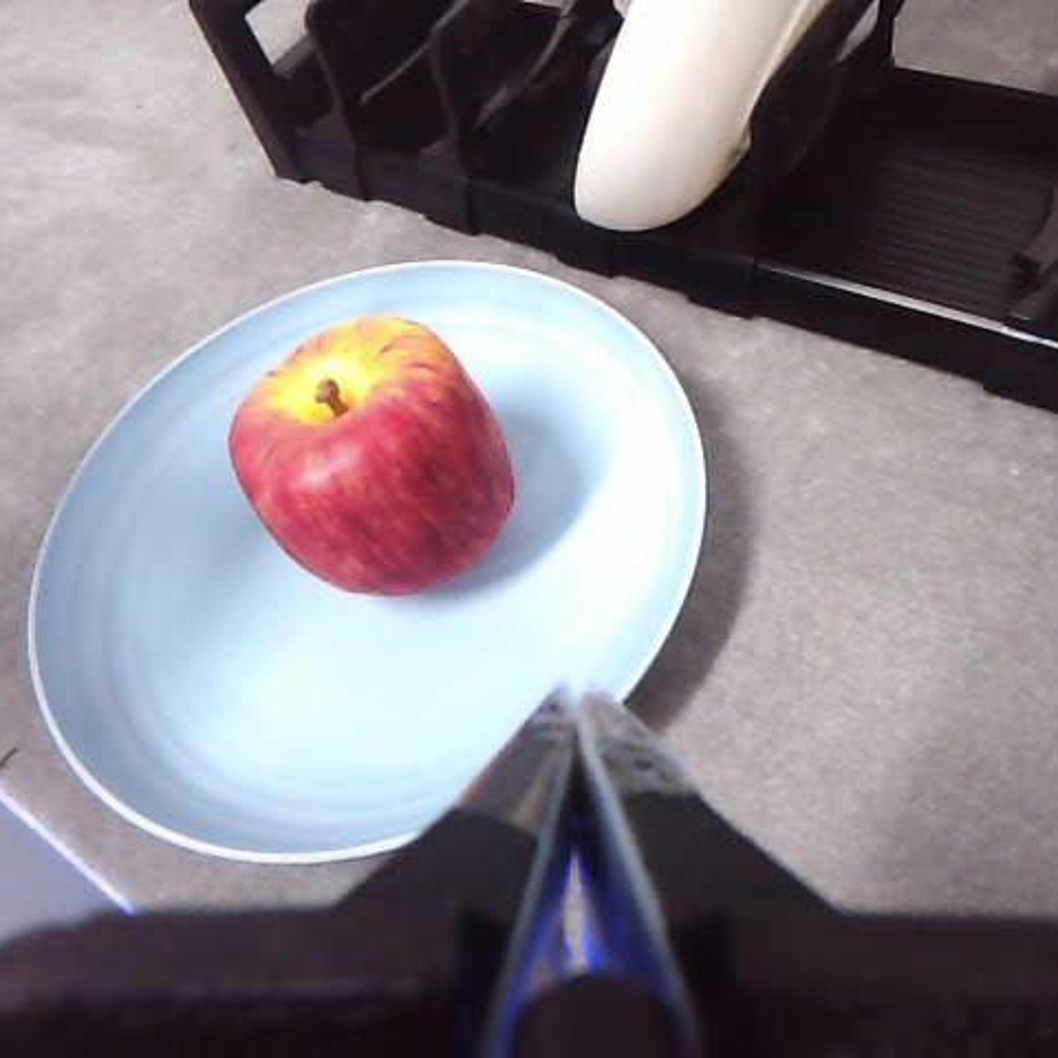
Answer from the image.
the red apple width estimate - 0.064 m
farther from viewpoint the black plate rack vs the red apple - the black plate rack
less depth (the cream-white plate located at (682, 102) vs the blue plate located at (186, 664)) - the cream-white plate
